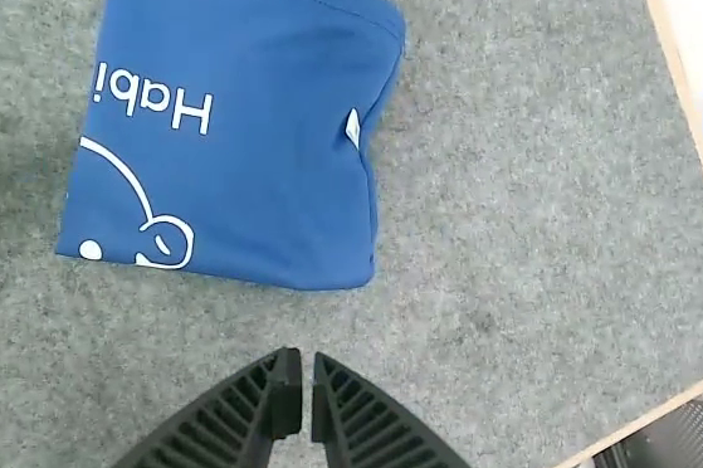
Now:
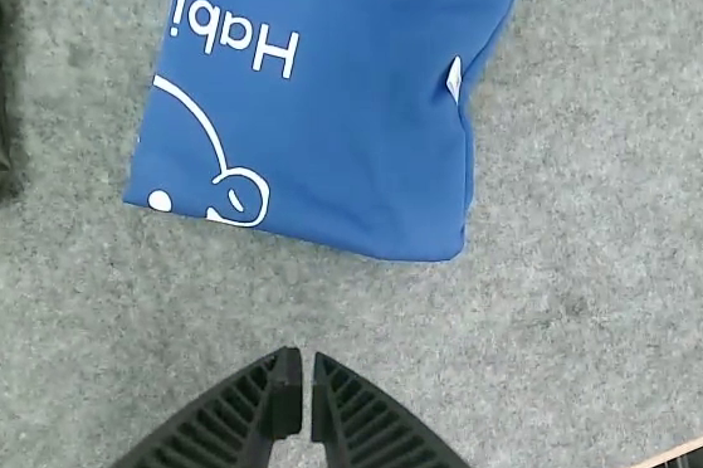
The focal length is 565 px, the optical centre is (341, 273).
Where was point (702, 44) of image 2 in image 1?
[565, 90]
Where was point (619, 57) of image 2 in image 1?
[496, 103]
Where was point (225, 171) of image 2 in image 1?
[151, 219]
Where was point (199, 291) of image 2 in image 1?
[133, 333]
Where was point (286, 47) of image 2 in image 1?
[201, 107]
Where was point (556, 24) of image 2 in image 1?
[439, 79]
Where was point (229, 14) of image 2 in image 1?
[148, 81]
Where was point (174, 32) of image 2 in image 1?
[97, 98]
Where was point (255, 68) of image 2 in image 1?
[174, 127]
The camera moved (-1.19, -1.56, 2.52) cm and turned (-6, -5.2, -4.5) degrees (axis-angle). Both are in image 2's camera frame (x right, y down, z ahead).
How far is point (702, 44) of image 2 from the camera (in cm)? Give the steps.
In image 1: (565, 90)
Lens distortion: small
With the camera's turn undone = (565, 90) rotated by (6, 5.2, 4.5) degrees = (655, 34)
Disparity in x = 655 − 702 = -47 px
Pixels from centre = 655 − 341 = 314 px
Depth = (focal length × move right − pixels from centre × move ahead) ÷ disparity = (565 × (-1.19) − 314 × 2.52) ÷ (-47) = (-672.35 − 791.28) ÷ (-47) = -1463.63 ÷ (-47) = 31.1 cm
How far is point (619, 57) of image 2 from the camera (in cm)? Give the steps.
In image 1: (496, 103)
Lens distortion: small
With the camera's turn undone = (496, 103) rotated by (6, 5.2, 4.5) degrees = (576, 45)
Disparity in x = 576 − 619 = -43 px
Pixels from centre = 576 − 341 = 235 px
Depth = (focal length × move right − pixels from centre × move ahead) ÷ disparity = (565 × (-1.19) − 235 × 2.52) ÷ (-43) = (-672.35 − 592.2) ÷ (-43) = -1264.55 ÷ (-43) = 29.4 cm
